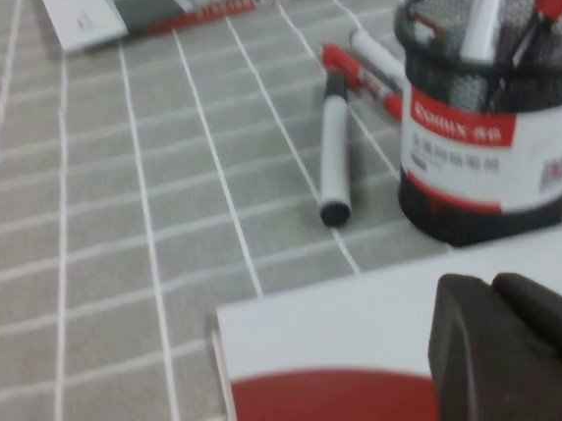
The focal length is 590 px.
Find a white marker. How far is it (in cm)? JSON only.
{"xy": [334, 150], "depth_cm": 34.4}
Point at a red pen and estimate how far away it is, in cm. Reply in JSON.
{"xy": [337, 60], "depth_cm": 43.4}
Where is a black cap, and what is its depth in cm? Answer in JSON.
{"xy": [337, 81], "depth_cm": 40.1}
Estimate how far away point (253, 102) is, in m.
0.42
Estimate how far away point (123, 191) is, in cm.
36.3
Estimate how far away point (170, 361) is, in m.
0.27
